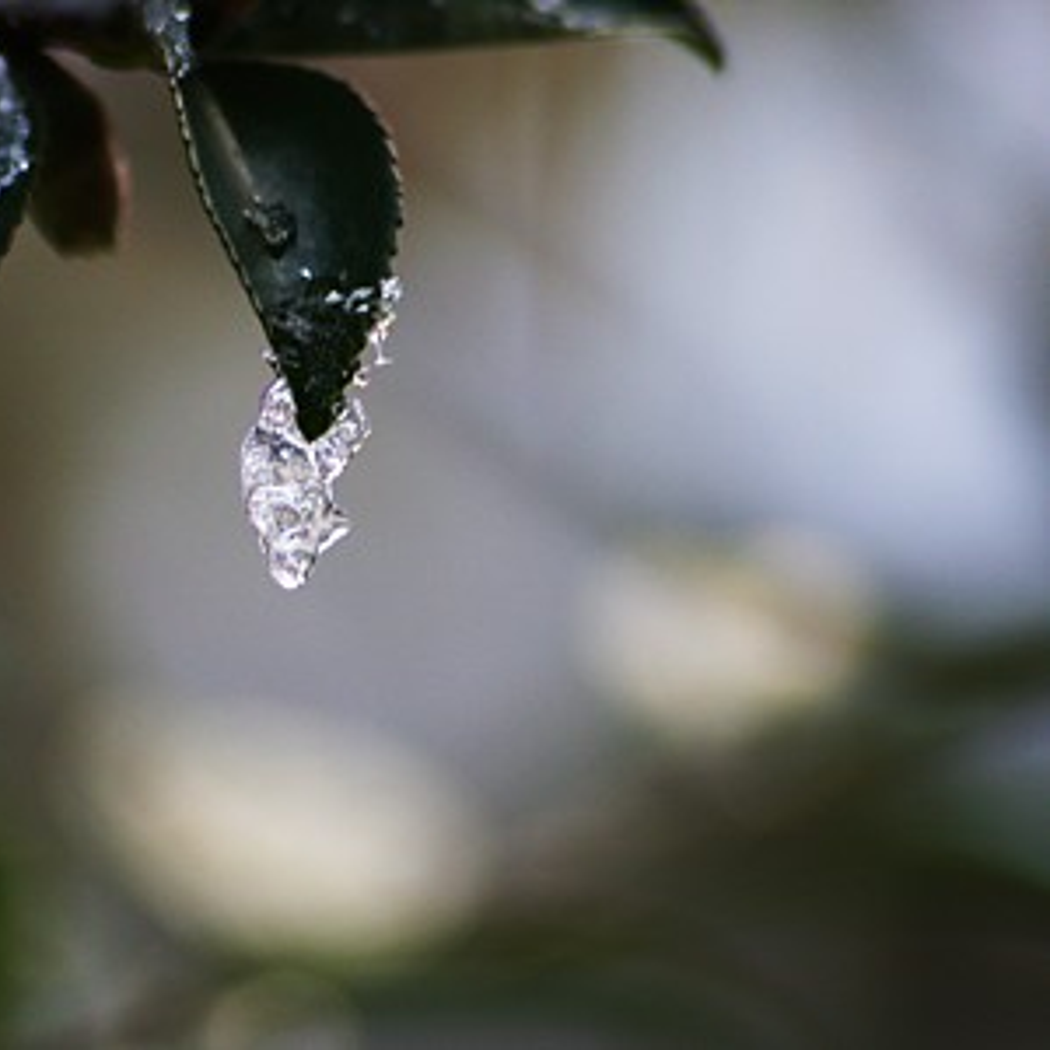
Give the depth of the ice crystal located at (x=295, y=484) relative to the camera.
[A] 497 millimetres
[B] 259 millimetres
A
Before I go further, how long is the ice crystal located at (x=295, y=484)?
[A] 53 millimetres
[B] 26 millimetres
B
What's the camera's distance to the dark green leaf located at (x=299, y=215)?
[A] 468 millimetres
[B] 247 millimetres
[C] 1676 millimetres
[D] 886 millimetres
A
